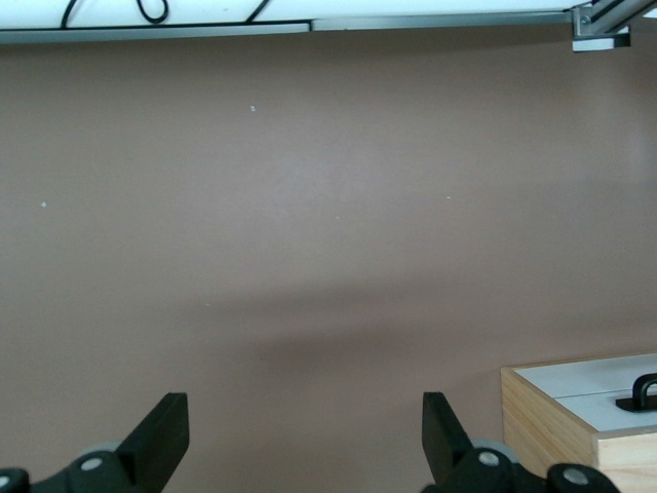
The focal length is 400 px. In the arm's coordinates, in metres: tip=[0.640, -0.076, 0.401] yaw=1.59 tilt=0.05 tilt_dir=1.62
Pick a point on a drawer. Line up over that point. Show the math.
Drawer: pixel (562, 415)
Spot straight below the gripper: (310, 270)
Offset right in the picture ≈ 0.283 m
Offset up in the picture ≈ -0.155 m
Picture right, in the arm's axes = (cos(yaw), sin(yaw)) = (cos(1.59), sin(1.59)) = (-0.019, 1.000)
Picture up, in the arm's axes = (-sin(yaw), cos(yaw)) = (-1.000, -0.019)
Move = offset right · picture right + offset up · picture up = 0.283 · (-0.019, 1.000) + (-0.155) · (-1.000, -0.019) = (0.150, 0.286) m
Target = tip + move = (0.640, -0.076) + (0.150, 0.286) = (0.790, 0.210) m
Length of the move = √(0.150² + 0.286²) = 0.323 m
Lined up already (within 0.02 m)? 0.323 ≥ 0.02, so no
